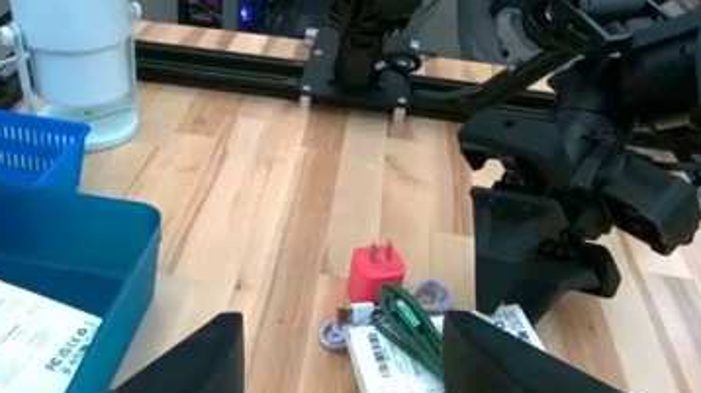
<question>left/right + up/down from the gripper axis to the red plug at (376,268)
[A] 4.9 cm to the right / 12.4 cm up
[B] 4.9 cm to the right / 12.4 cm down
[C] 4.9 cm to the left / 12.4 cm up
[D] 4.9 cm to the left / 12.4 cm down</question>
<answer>[B] 4.9 cm to the right / 12.4 cm down</answer>
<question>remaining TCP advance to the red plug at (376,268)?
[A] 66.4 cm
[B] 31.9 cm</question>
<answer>[B] 31.9 cm</answer>
